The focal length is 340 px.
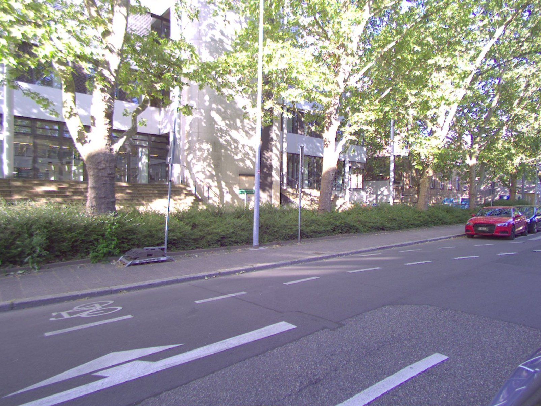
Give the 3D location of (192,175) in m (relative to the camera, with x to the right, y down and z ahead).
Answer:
(-4.40, -1.47, 18.72)

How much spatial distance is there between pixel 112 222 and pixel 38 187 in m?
7.93

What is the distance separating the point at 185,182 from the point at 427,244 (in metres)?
12.6

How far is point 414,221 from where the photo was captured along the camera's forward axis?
57.8ft

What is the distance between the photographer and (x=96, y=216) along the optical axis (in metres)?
7.85

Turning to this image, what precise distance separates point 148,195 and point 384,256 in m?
11.0

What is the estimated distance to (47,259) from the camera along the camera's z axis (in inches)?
271

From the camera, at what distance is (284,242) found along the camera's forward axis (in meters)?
11.3

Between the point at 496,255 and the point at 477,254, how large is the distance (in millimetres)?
449

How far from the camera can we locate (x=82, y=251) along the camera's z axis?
7382mm

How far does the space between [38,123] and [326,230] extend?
20.0 metres

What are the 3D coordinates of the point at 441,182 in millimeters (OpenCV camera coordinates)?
(28205, -3260, 56499)

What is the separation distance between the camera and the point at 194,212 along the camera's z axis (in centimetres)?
1081

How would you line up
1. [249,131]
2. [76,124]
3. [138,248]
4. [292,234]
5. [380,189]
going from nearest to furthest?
[138,248] → [76,124] → [292,234] → [249,131] → [380,189]

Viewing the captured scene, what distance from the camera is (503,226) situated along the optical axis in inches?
572

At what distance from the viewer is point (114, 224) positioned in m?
7.90

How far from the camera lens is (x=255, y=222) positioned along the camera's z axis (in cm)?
1021

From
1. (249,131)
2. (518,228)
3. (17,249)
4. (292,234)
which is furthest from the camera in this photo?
(249,131)

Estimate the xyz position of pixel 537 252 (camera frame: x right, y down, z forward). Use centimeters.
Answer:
(794, 143, 1028)

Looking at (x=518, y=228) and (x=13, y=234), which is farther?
(x=518, y=228)

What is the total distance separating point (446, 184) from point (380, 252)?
5453cm

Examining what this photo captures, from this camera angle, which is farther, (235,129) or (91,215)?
(235,129)

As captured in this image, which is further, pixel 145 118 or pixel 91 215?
pixel 145 118
